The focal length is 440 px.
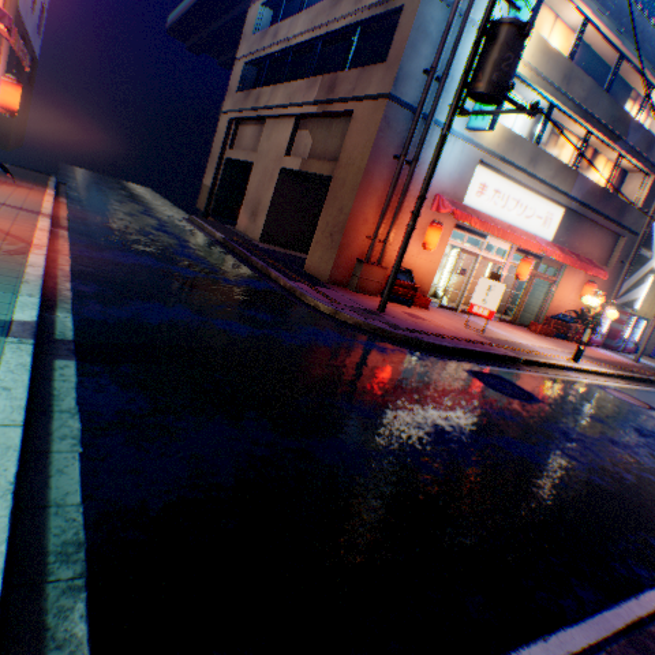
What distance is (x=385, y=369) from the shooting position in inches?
306

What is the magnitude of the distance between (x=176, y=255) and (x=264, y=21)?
18.5 metres

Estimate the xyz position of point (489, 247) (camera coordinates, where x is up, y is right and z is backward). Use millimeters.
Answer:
(3664, 7215, -19648)

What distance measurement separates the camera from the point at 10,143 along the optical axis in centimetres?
2164

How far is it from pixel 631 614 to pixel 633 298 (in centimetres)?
2426

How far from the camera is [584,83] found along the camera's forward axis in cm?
1596

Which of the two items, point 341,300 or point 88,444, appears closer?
point 88,444

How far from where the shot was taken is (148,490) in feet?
10.3

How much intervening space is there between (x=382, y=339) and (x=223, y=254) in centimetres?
661

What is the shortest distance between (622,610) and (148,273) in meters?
8.40

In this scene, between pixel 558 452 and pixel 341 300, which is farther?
pixel 341 300

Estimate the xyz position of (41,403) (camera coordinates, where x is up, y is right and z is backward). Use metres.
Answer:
(-0.62, -2.38, -3.60)

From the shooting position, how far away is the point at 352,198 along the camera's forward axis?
1298 centimetres

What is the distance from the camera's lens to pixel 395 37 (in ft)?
40.2

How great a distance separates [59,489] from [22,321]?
2385 mm

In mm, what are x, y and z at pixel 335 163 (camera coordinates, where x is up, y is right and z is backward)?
(5669, 233, -14560)

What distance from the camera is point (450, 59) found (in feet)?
40.5

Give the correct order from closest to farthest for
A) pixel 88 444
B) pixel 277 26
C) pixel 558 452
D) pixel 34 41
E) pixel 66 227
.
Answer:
pixel 88 444 < pixel 558 452 < pixel 66 227 < pixel 277 26 < pixel 34 41

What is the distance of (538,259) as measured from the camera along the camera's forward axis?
18.8m

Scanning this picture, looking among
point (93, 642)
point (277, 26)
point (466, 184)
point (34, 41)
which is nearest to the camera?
point (93, 642)

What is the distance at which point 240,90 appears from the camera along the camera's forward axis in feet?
75.9

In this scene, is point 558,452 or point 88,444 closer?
point 88,444

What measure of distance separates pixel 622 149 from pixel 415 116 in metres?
11.8
